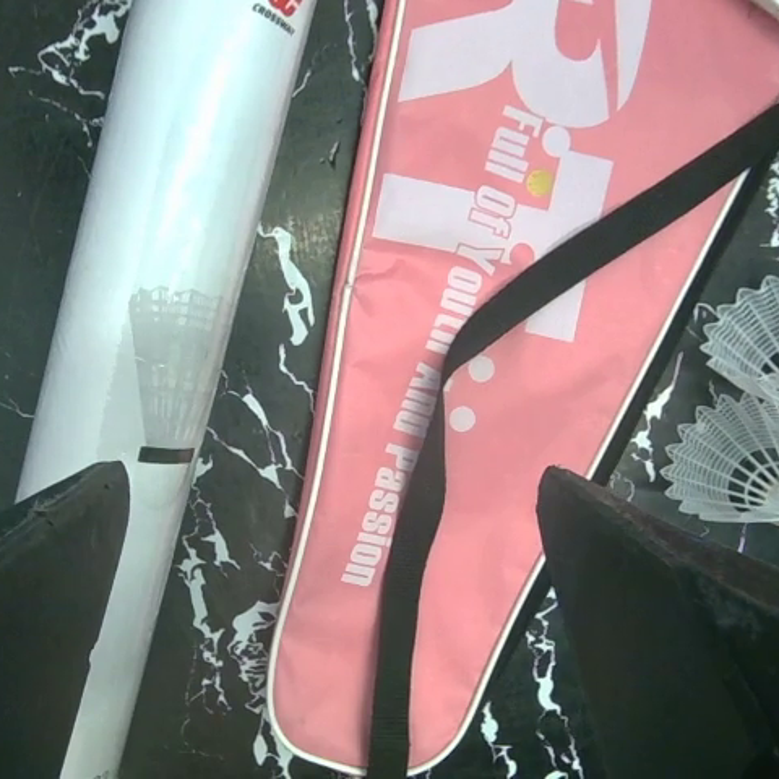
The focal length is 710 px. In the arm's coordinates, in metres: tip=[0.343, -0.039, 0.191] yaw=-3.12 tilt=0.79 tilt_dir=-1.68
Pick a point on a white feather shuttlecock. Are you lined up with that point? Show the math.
White feather shuttlecock: pixel (174, 315)
Spot straight below the gripper: (286, 398)
Offset right in the image: about -0.043 m
Offset up in the image: about 0.036 m
Image right, in the arm's axes = (cos(yaw), sin(yaw)) = (cos(-3.12), sin(-3.12)) = (-1.000, -0.022)
Image up, in the arm's axes = (-sin(yaw), cos(yaw)) = (0.022, -1.000)
Move = offset right * image right + offset up * image up = -0.043 * (-1.000, -0.022) + 0.036 * (0.022, -1.000) = (0.044, -0.035) m
New position = tip + move = (0.343, -0.039) + (0.044, -0.035) = (0.387, -0.074) m
Distance to move = sqrt(0.044^2 + (-0.035)^2) = 0.056 m
Lined up (within 0.02 m)? 0.056 >= 0.02, so no
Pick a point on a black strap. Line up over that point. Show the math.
Black strap: pixel (690, 185)
Spot straight below the gripper: (286, 398)
Offset right in the image: about 0.181 m
Offset up in the image: about 0.097 m
Image right, in the arm's axes = (cos(yaw), sin(yaw)) = (cos(-3.12), sin(-3.12)) = (-1.000, -0.022)
Image up, in the arm's axes = (-sin(yaw), cos(yaw)) = (0.022, -1.000)
Move = offset right * image right + offset up * image up = 0.181 * (-1.000, -0.022) + 0.097 * (0.022, -1.000) = (-0.179, -0.101) m
New position = tip + move = (0.343, -0.039) + (-0.179, -0.101) = (0.164, -0.140) m
Distance to move = sqrt((-0.179)^2 + (-0.101)^2) = 0.206 m
Lined up already (within 0.02 m)? 0.206 >= 0.02, so no
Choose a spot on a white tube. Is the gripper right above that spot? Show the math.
White tube: pixel (208, 65)
Spot straight below the gripper: (286, 398)
Offset right in the image: about -0.030 m
Offset up in the image: about 0.122 m
Image right, in the arm's axes = (cos(yaw), sin(yaw)) = (cos(-3.12), sin(-3.12)) = (-1.000, -0.022)
Image up, in the arm's axes = (-sin(yaw), cos(yaw)) = (0.022, -1.000)
Move = offset right * image right + offset up * image up = -0.030 * (-1.000, -0.022) + 0.122 * (0.022, -1.000) = (0.033, -0.121) m
New position = tip + move = (0.343, -0.039) + (0.033, -0.121) = (0.376, -0.160) m
Distance to move = sqrt(0.033^2 + (-0.121)^2) = 0.125 m
Lined up (within 0.02 m)? 0.125 >= 0.02, so no
